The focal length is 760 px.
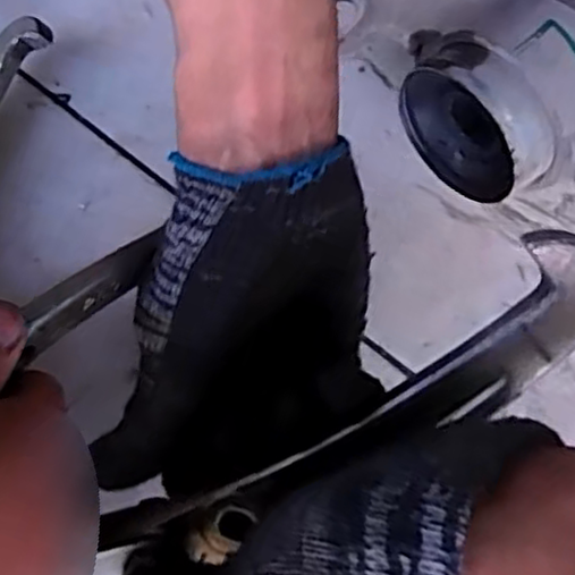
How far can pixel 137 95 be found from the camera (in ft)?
1.297

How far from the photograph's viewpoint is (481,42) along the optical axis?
329 mm

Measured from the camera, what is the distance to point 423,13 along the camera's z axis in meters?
0.361

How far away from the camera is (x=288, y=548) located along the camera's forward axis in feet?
0.708

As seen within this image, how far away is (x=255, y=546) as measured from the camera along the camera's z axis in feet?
0.757

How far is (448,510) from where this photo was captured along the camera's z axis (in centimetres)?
20.5

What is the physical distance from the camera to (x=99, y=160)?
38.6cm

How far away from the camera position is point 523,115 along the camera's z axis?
0.323 metres

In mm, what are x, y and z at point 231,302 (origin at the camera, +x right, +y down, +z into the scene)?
(-20, 4, 269)

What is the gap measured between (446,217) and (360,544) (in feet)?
0.740

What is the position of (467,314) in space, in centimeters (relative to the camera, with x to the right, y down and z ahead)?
(8.4, 0.9, 39.5)

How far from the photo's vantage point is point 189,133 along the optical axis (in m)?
0.272

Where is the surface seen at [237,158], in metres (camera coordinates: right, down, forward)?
(-0.018, -0.046, 0.266)

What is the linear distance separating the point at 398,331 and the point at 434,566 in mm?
195

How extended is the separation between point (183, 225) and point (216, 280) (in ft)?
0.075
